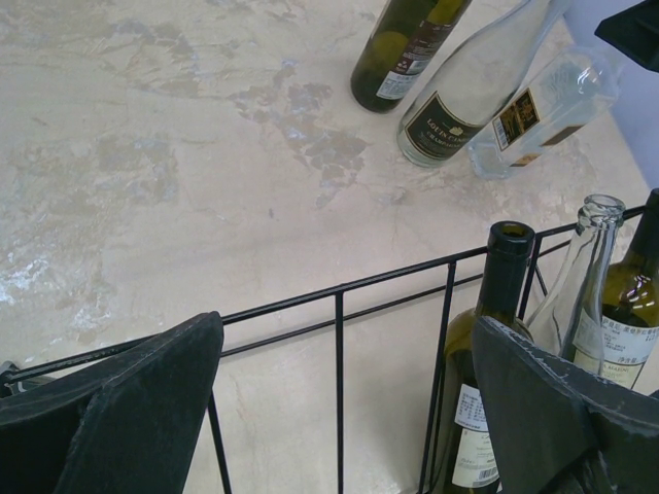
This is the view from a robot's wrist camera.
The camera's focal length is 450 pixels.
Point (581, 255) sits 13.0 inches from the camera.
Point (103, 320) has a depth from the camera of 16.6 inches.
Point (180, 410) lies at roughly 4.5 inches from the camera.
